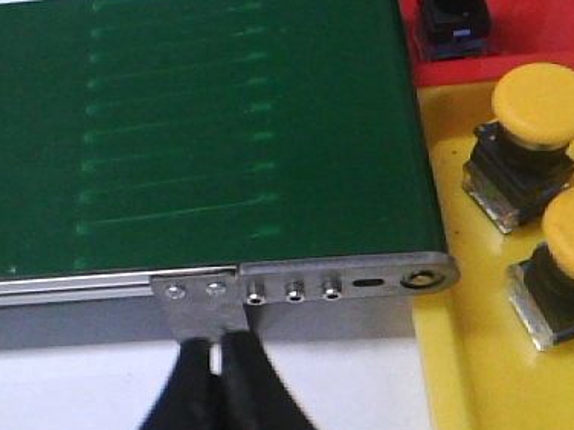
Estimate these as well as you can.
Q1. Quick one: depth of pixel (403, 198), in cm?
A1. 29.1

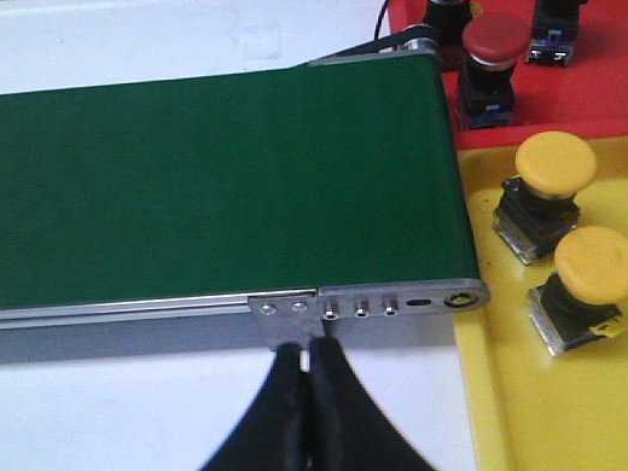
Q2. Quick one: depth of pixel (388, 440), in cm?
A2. 7.8

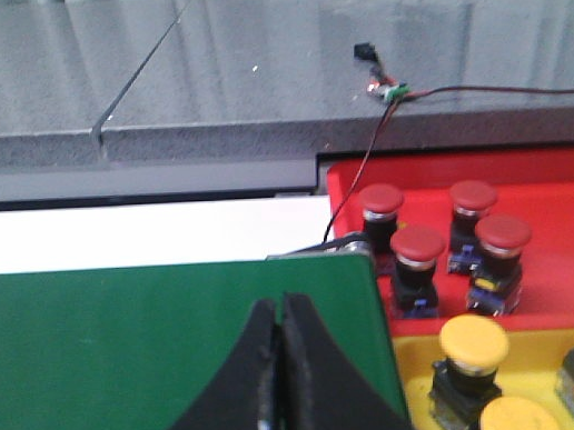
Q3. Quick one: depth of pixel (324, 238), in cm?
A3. 49.3

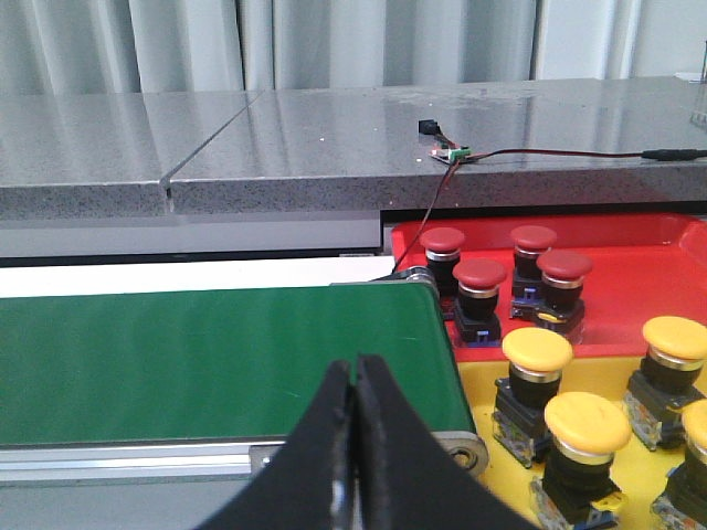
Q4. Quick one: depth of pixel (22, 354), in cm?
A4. 33.7

